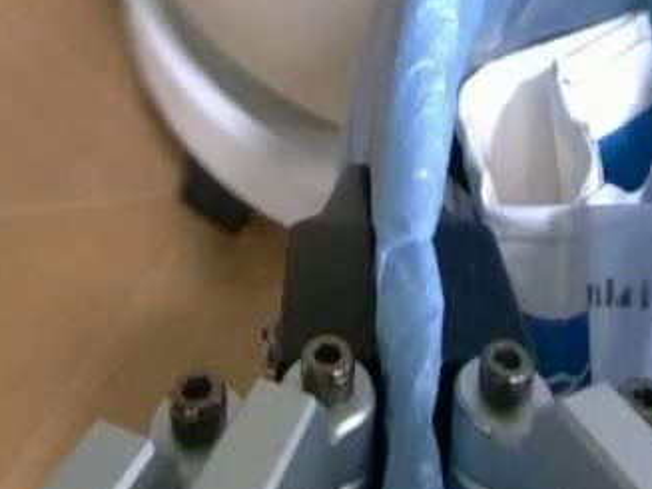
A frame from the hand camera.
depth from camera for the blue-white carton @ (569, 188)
Roughly 15.9 cm.

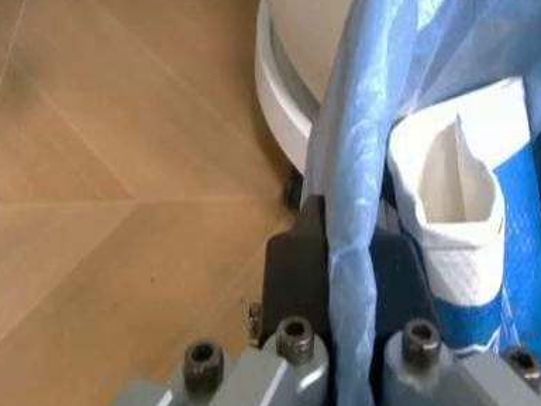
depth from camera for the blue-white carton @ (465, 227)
Roughly 14.1 cm.

